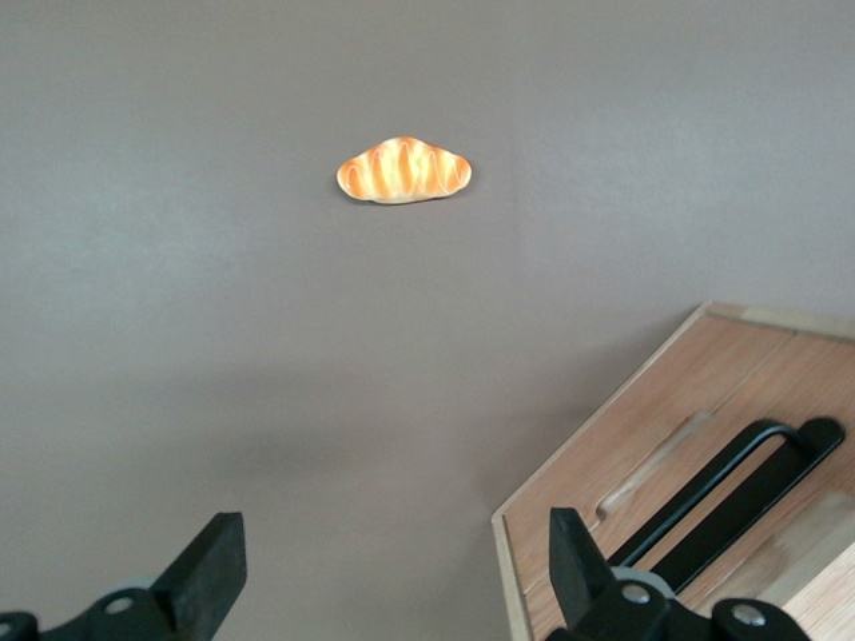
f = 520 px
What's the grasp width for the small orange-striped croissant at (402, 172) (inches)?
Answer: Around 2.4 in, I'd say.
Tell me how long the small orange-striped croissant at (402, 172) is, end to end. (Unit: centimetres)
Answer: Maybe 13.1 cm.
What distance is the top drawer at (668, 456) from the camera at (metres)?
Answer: Roughly 0.406 m from the viewpoint.
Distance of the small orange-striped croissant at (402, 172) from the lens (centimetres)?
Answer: Somewhere near 51.0 cm.
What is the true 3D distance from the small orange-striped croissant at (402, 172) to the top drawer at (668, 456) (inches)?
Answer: 13.7 in or so.
